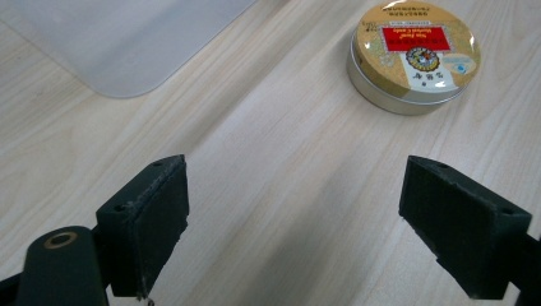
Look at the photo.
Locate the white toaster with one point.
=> I can't tell, because I don't see any white toaster.
How far is the surface at (31, 68) away from the surface at (401, 68)?
=> approx. 21.8 centimeters
Measure the surface at (271, 18) to the round tin at (412, 59), straight line.
=> approx. 9.7 centimeters
